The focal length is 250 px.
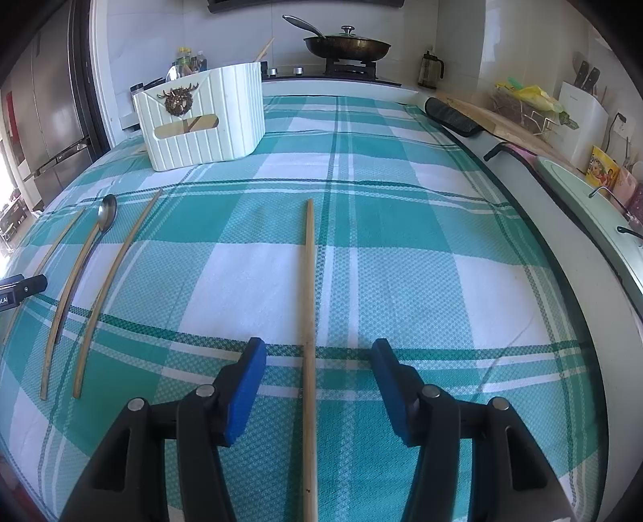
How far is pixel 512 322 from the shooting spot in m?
0.129

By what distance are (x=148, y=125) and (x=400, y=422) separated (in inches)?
14.75

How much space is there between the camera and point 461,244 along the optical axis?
0.175 m

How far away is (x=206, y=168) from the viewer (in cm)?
26.1

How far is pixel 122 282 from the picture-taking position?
0.482 feet

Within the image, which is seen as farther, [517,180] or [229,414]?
[517,180]

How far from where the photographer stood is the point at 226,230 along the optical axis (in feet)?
0.605

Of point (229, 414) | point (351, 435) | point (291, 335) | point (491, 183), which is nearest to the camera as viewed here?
point (229, 414)

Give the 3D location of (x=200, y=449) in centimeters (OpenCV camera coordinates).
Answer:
(-3.1, 4.6, 4.9)

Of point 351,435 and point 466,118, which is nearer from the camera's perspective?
point 351,435

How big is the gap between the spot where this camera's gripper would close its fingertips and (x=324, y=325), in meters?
0.011

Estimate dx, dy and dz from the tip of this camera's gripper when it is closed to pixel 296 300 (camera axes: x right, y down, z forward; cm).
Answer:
(-1.3, -2.3, 1.4)

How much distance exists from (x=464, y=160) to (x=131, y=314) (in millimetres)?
425

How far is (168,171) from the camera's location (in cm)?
26.9

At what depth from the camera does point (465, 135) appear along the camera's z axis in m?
0.294

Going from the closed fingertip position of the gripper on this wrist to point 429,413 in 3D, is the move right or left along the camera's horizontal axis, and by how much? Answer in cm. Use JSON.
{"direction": "right", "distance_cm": 3.5}

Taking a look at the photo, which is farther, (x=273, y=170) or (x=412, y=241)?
(x=273, y=170)

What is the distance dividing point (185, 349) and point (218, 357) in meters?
0.022

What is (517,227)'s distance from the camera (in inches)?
7.50

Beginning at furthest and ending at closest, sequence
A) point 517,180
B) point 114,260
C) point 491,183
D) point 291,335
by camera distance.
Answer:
point 491,183 > point 517,180 > point 114,260 > point 291,335

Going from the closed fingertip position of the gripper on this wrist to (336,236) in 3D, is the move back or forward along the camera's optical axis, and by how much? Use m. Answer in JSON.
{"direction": "forward", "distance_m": 0.050}

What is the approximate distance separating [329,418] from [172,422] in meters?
0.069

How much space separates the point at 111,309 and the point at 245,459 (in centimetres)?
13.8

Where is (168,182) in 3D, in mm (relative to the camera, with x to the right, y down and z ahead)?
(-182, -117, 247)

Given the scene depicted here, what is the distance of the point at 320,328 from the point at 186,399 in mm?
80

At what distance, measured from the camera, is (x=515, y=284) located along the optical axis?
14.9cm

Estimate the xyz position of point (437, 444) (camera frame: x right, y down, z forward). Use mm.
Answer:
(33, 46, 50)
